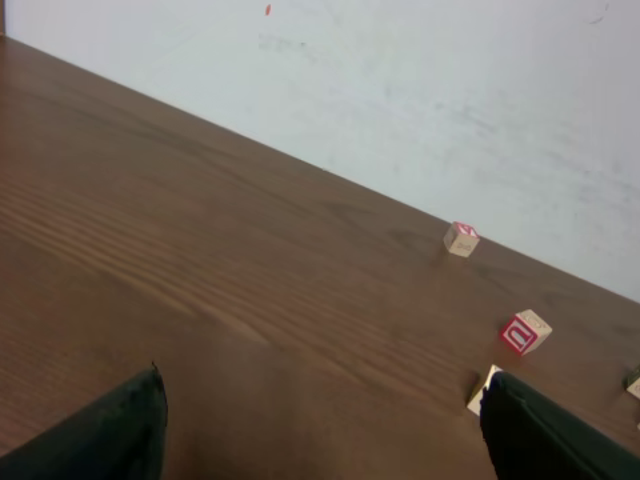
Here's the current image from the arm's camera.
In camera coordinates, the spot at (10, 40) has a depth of 60.5 centimeters.
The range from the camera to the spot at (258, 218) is 45.2 centimeters.
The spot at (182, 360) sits 28.1 centimeters from the camera.
